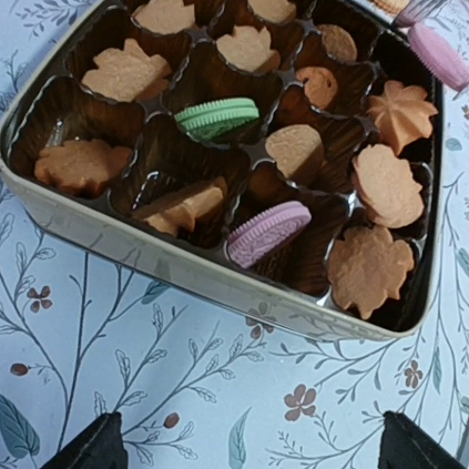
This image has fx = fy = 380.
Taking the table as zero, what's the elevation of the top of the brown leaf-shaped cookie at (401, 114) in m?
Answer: 0.062 m
